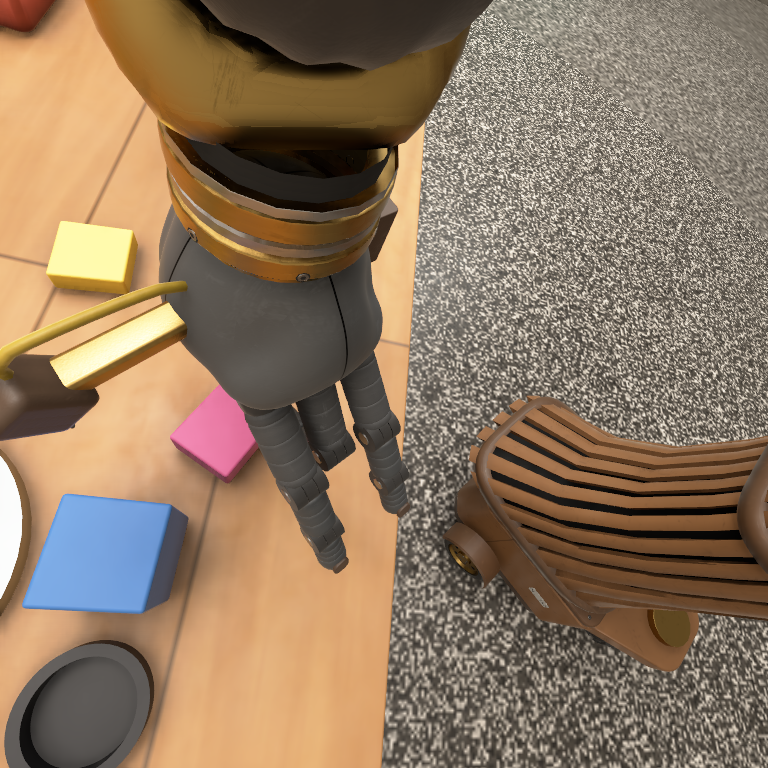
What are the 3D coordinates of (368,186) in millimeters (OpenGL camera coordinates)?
(-4, 49, -105)

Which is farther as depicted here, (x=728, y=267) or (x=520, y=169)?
(x=728, y=267)

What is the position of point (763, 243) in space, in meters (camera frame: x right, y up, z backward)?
(1.905, 0.705, -2.118)

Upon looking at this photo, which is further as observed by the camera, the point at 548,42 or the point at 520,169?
the point at 548,42

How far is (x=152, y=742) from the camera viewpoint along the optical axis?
0.232 metres

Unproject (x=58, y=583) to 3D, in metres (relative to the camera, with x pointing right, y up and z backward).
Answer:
(-0.147, -0.090, -0.191)

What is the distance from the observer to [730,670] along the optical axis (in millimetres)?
1191

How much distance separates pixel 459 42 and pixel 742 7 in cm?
530.0

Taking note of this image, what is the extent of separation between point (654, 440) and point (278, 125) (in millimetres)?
1653

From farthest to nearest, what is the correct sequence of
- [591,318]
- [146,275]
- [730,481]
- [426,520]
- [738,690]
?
[591,318]
[738,690]
[426,520]
[730,481]
[146,275]

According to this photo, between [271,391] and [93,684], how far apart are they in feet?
0.732

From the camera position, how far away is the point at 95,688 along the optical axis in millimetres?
234

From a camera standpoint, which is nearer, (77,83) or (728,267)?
(77,83)

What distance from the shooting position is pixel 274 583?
0.910 feet

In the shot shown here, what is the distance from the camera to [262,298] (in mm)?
124

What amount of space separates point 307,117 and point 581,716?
54.09 inches

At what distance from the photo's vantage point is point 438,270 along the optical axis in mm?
1434

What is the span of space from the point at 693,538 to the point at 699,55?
3611mm

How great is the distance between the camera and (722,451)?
691 millimetres

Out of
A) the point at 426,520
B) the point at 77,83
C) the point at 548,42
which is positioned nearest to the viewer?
the point at 77,83

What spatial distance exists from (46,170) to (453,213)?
1.405 m

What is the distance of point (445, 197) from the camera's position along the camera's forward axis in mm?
1578

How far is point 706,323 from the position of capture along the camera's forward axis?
174.6cm
